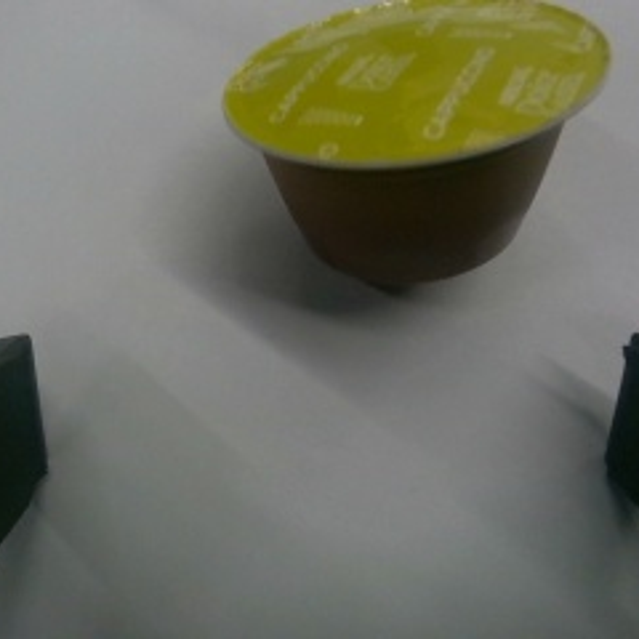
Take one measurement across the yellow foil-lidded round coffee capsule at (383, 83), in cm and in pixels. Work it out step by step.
Actual size ≈ 5.1 cm
Edge pixels: (230, 83), (600, 83)
Size in the image = 600 - 230 = 370 px
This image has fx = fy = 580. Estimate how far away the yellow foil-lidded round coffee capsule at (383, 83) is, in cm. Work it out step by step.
Depth = focal length × actual size / size in the image = 580 × 5.1 / 370 = 8.0 cm
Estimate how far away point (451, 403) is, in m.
0.100
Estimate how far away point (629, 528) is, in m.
0.092
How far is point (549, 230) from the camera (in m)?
0.112
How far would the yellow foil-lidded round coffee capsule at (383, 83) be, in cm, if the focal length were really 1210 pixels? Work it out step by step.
Depth = focal length × actual size / size in the image = 1210 × 5.1 / 370 = 16.7 cm
